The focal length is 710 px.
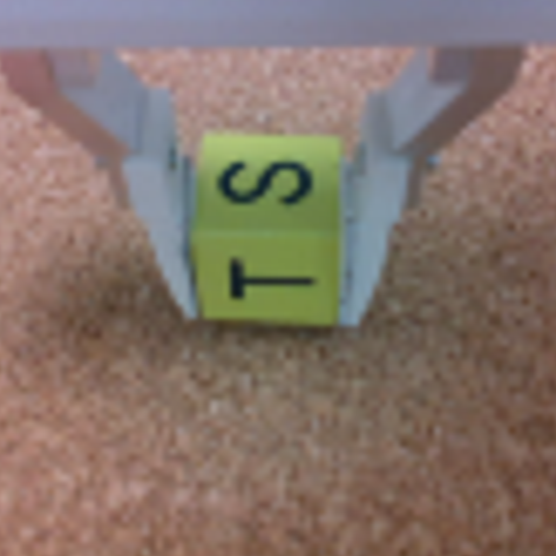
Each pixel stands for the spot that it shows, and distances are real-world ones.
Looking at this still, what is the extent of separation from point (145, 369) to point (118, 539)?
0.04 m

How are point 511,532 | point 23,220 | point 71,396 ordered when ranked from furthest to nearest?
point 23,220, point 71,396, point 511,532

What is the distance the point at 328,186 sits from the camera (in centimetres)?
16.6

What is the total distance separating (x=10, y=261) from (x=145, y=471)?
0.08m

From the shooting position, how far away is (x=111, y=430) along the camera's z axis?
0.563ft

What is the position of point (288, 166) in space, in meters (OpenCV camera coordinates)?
(0.002, -0.027, 0.169)

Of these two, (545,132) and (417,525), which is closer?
(417,525)

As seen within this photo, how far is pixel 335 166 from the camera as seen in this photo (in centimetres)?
16.9

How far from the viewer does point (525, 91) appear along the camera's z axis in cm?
23.9

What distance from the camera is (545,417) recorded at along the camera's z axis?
0.17 meters

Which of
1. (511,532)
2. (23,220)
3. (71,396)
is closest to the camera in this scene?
(511,532)

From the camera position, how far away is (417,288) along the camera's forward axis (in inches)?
7.58

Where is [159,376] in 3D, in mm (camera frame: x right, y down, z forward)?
(-30, 25, 180)

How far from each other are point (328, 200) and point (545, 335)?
67 millimetres

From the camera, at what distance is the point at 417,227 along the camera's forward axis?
0.21 metres

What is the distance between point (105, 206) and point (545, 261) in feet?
0.42

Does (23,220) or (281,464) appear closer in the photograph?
(281,464)

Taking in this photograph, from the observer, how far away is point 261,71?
25.3 centimetres

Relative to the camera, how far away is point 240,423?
0.17 meters

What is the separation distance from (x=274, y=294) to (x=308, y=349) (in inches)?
0.68

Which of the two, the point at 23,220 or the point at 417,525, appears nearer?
the point at 417,525

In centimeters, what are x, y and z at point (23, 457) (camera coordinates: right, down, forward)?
(-5.9, 4.2, 16.9)
